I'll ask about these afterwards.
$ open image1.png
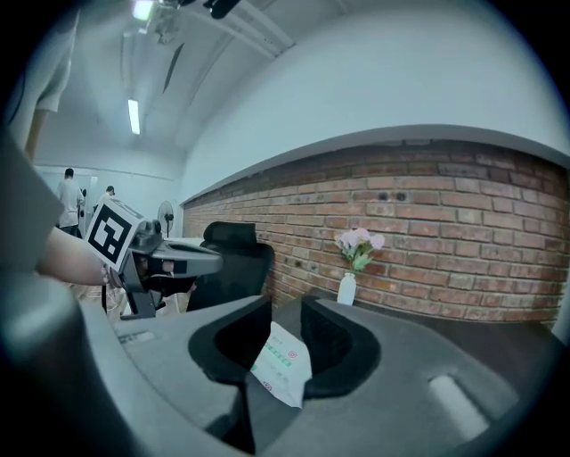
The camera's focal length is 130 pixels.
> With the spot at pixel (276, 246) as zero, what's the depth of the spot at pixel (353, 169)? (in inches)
-11.4
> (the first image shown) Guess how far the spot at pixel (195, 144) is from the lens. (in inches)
98.6
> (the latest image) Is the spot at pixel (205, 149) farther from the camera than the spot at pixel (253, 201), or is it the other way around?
spot at pixel (205, 149)
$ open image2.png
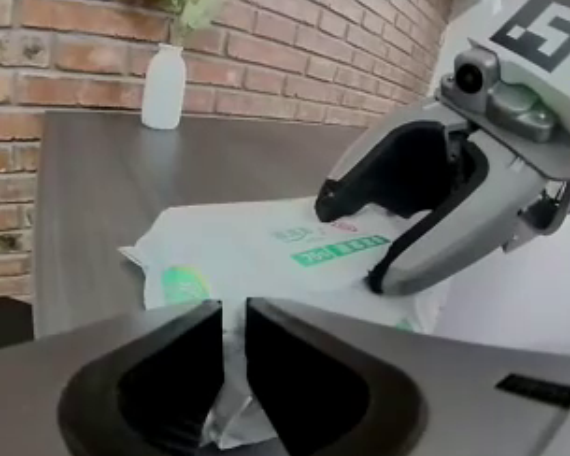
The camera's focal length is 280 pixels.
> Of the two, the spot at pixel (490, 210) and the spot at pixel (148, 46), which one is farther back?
spot at pixel (148, 46)
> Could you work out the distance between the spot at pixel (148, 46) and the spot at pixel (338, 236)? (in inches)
17.4
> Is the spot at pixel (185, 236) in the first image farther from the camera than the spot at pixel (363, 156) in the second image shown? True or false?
true
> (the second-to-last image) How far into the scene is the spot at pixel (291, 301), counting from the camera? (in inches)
19.3
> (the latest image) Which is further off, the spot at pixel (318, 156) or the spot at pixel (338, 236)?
spot at pixel (318, 156)
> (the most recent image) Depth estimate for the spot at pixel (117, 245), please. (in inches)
6.6
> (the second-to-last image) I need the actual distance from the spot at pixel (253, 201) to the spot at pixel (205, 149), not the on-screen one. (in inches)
62.1
